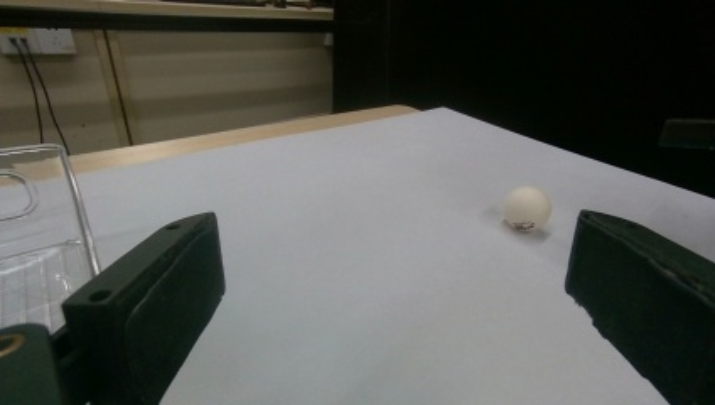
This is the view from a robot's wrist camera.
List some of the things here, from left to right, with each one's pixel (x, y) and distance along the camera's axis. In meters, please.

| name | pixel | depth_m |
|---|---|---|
| white power socket | [37, 41] | 1.092 |
| clear plastic container | [48, 252] | 0.252 |
| white ping pong ball | [528, 208] | 0.313 |

